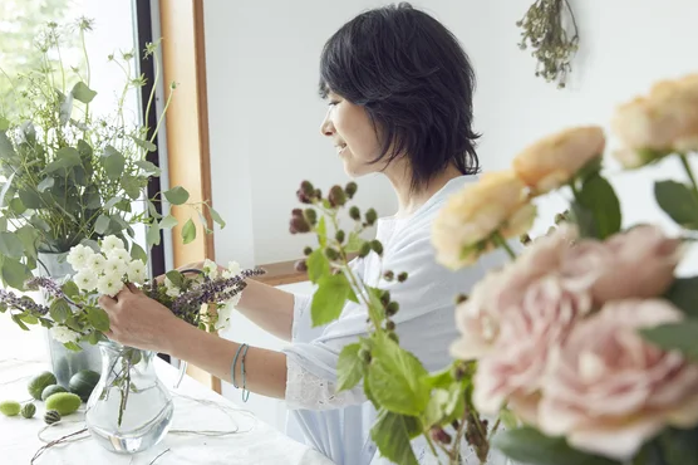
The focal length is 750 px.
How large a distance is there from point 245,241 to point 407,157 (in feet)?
3.34

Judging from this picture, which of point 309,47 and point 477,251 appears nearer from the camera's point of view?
point 477,251

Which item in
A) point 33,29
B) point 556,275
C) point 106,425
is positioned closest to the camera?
point 556,275

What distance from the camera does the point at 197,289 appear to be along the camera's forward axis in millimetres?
1173

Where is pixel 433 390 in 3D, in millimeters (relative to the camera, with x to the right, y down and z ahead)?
(65, 121, 577)

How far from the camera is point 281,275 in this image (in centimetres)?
234

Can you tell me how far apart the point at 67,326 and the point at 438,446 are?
729mm

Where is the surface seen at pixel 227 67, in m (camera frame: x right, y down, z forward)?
(-0.37, -0.50, 2.29)

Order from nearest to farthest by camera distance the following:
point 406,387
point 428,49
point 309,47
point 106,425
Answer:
point 406,387 → point 106,425 → point 428,49 → point 309,47

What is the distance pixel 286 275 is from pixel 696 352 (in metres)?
2.06

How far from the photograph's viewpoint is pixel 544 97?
2373mm

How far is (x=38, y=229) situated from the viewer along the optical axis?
127 centimetres

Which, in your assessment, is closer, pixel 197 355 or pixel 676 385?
pixel 676 385

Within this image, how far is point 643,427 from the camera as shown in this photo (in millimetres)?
303

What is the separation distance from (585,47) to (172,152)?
1.29m

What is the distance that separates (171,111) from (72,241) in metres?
1.11

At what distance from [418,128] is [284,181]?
3.99 ft

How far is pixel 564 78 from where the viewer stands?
7.54ft

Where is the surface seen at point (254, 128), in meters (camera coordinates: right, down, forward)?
(-0.32, -0.35, 2.52)

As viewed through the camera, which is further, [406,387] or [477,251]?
[406,387]

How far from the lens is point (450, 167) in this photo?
58.4 inches

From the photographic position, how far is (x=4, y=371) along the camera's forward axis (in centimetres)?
161

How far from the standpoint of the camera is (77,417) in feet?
4.35
